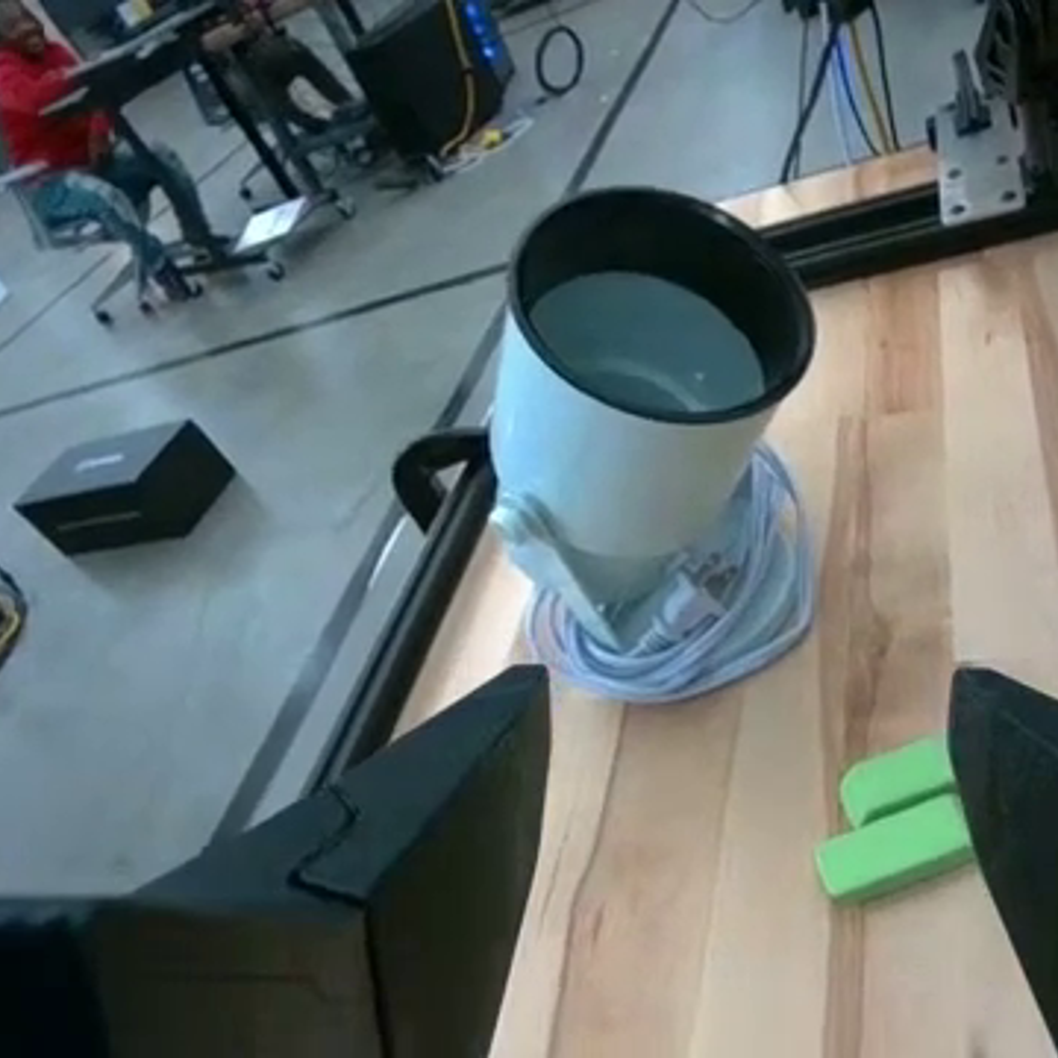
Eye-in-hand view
What does the lamp measure lengthwise? Reply in plain English.
That's around 8.2 inches.
What's the range from the camera to the light-green eraser block at <900, 850>? Reply in plain English.
About 12.7 inches from the camera.
